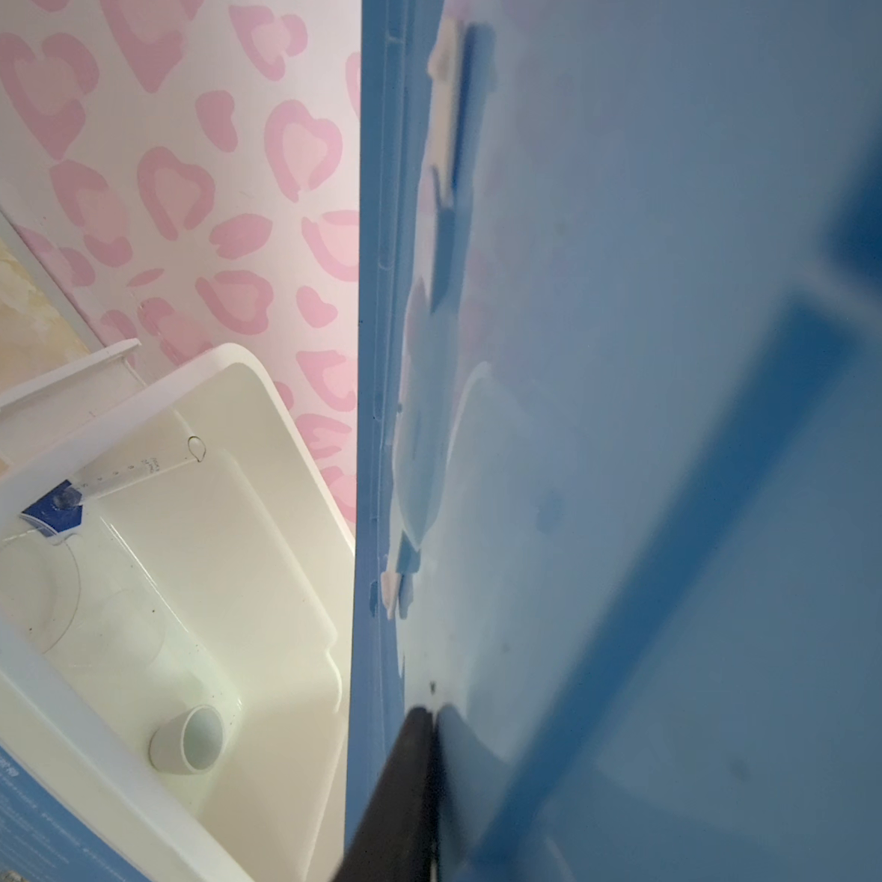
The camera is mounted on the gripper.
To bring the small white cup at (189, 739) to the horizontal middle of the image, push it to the right.
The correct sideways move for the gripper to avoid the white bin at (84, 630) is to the right.
